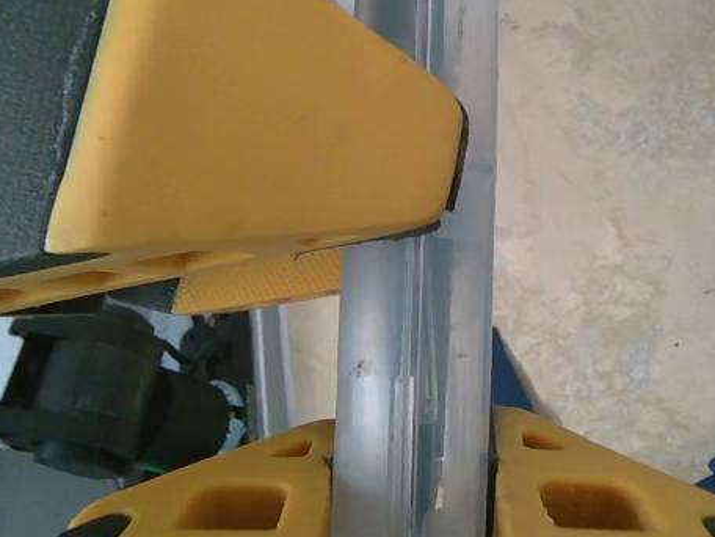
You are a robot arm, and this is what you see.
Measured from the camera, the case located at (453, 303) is 0.071 m away.
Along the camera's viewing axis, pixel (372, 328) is 0.073 m out.
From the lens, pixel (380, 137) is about 0.063 m away.
